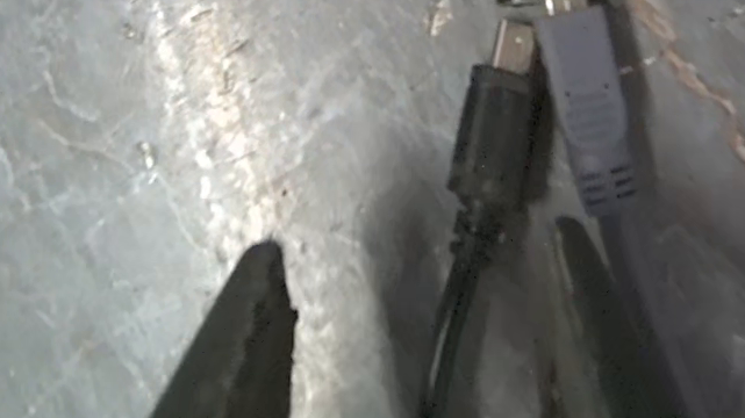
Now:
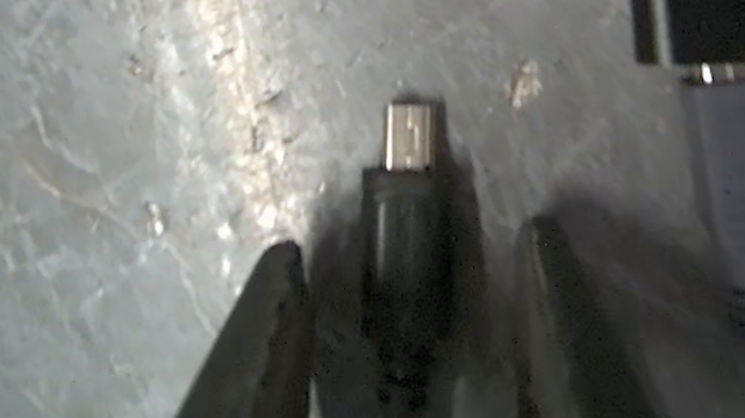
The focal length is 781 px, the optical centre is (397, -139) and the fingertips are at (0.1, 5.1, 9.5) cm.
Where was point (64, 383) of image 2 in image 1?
[71, 302]
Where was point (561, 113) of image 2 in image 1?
[468, 36]
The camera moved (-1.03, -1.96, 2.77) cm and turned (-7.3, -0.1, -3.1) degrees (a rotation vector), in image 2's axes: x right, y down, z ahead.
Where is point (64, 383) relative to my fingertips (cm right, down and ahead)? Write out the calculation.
In image 1: (71, 302)
Lens distortion: small
With the camera's turn undone = (71, 302) rotated by (7.3, 0.1, 3.1) degrees = (72, 162)
Parallax in y = 162 − 383 = -221 px
Pixels from centre = 162 − (-139) = 301 px
Depth = (focal length × move down − pixels from centre × move ahead) ÷ parallax = (781 × (-1.96) − 301 × 2.77) ÷ (-221) = (-1530.76 − 833.77) ÷ (-221) = -2364.53 ÷ (-221) = 10.7 cm
Right of the camera ≈ -4.6 cm
Down from the camera ≈ 6.7 cm
Offset = (right, down, depth) − fingertips = (-4.6, 6.7, 10.7) − (0.1, 5.1, 9.5) = (-4.7, 1.6, 1.2) cm
Between the fingers? no
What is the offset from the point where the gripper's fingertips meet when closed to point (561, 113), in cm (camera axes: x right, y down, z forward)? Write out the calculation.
In image 1: (468, 36)
Lens distortion: small
With the camera's turn undone = (468, 36) rotated by (7.3, 0.1, 3.1) degrees = (461, -63)
Parallax in y = -63 − 113 = -176 px
Pixels from centre = -63 − (-139) = 76 px
Depth = (focal length × move down − pixels from centre × move ahead) ÷ parallax = (781 × (-1.96) − 76 × 2.77) ÷ (-176) = (-1530.76 − 210.52) ÷ (-176) = -1741.28 ÷ (-176) = 9.9 cm
Right of the camera ≈ 2.1 cm
Down from the camera ≈ 3.0 cm
Offset = (right, down, depth) − fingertips = (2.1, 3.0, 9.9) − (0.1, 5.1, 9.5) = (2.0, -2.1, 0.4) cm
Between the fingers? maybe
